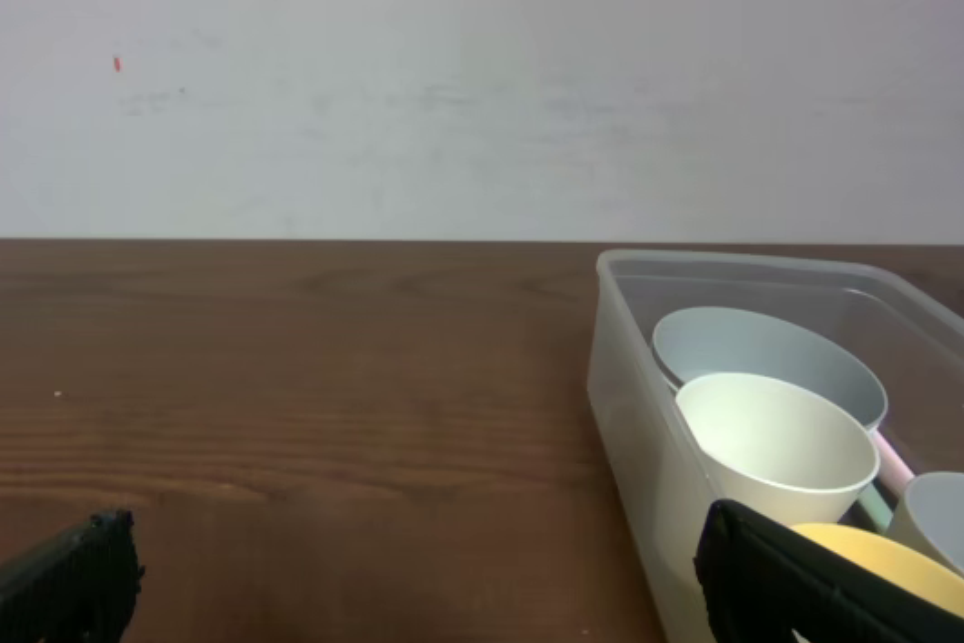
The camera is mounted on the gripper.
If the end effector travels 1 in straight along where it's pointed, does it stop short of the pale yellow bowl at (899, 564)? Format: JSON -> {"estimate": true}
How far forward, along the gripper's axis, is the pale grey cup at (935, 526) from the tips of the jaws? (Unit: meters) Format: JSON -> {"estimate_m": 0.086}
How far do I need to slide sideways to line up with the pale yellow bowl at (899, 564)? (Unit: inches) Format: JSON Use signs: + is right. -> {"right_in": 6.5}
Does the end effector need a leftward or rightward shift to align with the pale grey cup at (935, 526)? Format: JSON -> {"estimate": "right"}
